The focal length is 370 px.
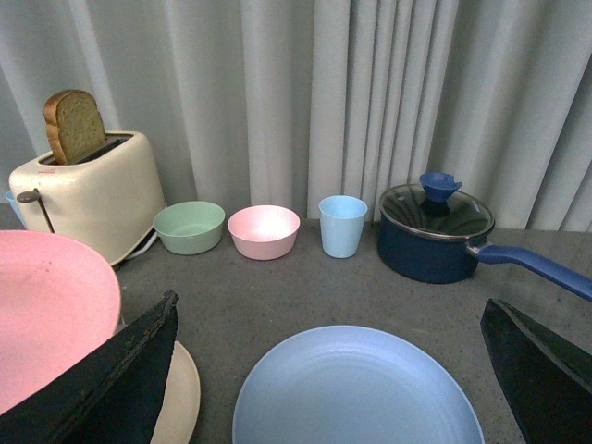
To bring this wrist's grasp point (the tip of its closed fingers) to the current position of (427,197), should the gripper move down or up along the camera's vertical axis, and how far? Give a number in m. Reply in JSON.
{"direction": "up", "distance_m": 0.066}

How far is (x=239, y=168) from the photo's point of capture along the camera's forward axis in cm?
69.3

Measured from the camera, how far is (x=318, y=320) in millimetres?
476

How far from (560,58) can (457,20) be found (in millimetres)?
158

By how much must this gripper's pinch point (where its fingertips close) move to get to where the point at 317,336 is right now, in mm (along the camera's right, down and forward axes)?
(17, 103, 322)

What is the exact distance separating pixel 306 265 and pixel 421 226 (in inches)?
7.13

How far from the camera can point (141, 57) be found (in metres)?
0.607

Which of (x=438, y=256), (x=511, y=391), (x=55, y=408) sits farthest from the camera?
(x=438, y=256)

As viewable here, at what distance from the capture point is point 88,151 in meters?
0.573

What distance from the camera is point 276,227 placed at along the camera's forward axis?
0.649 meters

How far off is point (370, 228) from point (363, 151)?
14.3 cm

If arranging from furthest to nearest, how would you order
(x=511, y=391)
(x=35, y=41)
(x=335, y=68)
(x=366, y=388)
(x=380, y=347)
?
(x=35, y=41)
(x=335, y=68)
(x=380, y=347)
(x=366, y=388)
(x=511, y=391)

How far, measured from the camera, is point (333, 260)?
590 millimetres

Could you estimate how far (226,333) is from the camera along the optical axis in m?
0.455

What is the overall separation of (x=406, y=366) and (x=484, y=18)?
494 mm

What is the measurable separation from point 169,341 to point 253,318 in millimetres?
395

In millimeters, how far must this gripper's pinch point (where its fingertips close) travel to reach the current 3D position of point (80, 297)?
240

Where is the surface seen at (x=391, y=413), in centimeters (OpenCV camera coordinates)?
(9.4, 18.4, 36.1)

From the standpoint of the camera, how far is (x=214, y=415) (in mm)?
364

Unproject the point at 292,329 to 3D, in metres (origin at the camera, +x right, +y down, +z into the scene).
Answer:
(-0.004, 0.130, 0.463)

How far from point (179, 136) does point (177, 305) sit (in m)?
0.326

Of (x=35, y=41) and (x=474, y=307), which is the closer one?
(x=474, y=307)

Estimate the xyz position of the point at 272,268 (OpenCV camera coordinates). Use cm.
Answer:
(-3.7, 6.5, 57.0)

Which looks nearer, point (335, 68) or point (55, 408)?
point (55, 408)

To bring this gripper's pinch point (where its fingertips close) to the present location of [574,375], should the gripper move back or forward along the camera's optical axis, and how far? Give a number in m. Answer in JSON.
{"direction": "back", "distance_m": 0.030}

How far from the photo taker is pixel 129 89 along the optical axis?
0.623m
